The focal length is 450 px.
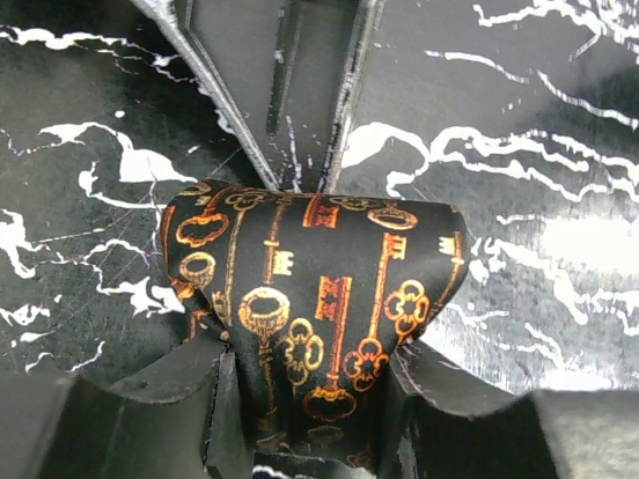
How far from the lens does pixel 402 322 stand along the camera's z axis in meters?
0.089

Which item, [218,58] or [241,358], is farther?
[218,58]

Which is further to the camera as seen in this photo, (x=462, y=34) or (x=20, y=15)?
(x=462, y=34)

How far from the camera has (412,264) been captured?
0.089 m

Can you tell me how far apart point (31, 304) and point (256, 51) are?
4.16 inches

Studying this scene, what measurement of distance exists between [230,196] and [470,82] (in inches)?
6.10

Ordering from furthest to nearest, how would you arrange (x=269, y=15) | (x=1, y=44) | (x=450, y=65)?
(x=450, y=65) > (x=1, y=44) > (x=269, y=15)

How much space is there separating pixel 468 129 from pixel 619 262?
0.091m

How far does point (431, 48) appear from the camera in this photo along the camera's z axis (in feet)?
0.692

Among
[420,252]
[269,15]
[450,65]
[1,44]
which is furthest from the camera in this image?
[450,65]

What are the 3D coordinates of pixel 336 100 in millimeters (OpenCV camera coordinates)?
(5, -42, 138)

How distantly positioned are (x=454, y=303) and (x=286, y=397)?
0.102 meters

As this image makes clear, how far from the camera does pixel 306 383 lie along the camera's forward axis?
9.0 centimetres

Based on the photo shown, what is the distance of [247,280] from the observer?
8.9cm

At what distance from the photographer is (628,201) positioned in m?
0.212

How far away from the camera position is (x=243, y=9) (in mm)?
133

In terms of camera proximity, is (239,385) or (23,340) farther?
(23,340)

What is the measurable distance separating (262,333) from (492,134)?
16.1 cm

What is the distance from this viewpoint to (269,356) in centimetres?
8.9

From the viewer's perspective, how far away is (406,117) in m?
0.196

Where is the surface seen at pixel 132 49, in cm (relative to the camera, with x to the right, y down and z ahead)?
(-7.2, -7.4, 17.6)

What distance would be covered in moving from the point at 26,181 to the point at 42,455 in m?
0.147

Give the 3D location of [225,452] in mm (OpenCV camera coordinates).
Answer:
(-17, 38, 78)
